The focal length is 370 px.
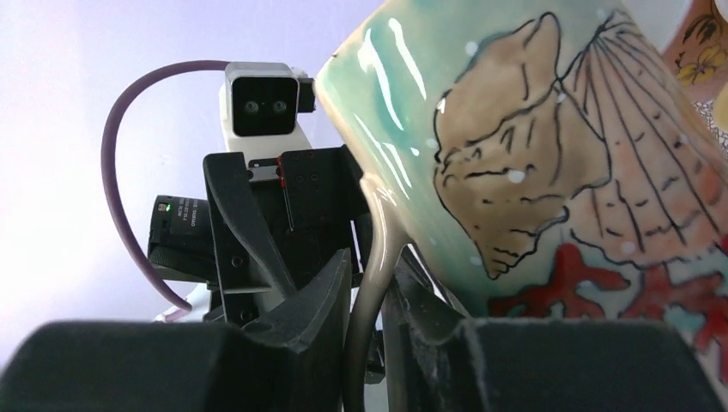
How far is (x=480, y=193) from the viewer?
99 millimetres

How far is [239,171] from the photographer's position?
0.206 meters

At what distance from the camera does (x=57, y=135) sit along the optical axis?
1.919ft

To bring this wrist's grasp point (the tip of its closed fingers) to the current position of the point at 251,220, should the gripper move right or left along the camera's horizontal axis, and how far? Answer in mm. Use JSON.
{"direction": "left", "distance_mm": 58}

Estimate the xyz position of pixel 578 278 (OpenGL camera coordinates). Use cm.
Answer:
(5.7, -1.8, -10.0)

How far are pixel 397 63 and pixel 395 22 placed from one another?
0.033ft

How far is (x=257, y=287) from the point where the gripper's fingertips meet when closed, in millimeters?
74

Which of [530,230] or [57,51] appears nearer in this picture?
[530,230]

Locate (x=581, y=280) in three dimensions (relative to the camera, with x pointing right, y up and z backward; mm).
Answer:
(58, -19, -100)

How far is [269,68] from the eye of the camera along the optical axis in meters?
0.231

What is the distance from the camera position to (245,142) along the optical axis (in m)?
0.241

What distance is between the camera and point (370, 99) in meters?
0.102

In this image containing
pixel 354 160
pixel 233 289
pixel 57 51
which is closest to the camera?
pixel 233 289

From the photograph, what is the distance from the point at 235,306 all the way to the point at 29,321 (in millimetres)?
722

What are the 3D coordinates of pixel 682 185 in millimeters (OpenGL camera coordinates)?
(83, 6, -97)

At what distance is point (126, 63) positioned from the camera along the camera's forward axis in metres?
0.586

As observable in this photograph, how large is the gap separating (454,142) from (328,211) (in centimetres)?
15.0

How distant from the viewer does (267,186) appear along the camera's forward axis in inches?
9.14

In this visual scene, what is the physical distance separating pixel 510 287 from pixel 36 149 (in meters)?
0.750

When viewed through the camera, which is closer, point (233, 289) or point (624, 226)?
point (624, 226)

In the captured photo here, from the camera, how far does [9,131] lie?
565 millimetres

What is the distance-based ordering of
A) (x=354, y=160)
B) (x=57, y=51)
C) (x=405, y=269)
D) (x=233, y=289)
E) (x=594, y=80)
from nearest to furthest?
1. (x=594, y=80)
2. (x=405, y=269)
3. (x=233, y=289)
4. (x=354, y=160)
5. (x=57, y=51)

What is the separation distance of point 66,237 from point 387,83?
75.7 cm

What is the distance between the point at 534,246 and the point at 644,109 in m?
0.046

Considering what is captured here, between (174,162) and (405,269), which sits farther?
(174,162)

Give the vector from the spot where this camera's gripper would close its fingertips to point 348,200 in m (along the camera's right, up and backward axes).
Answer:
(-0.011, 0.025, -0.095)

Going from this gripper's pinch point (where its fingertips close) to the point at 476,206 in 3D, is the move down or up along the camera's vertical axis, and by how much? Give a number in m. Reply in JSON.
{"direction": "up", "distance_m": 0.019}
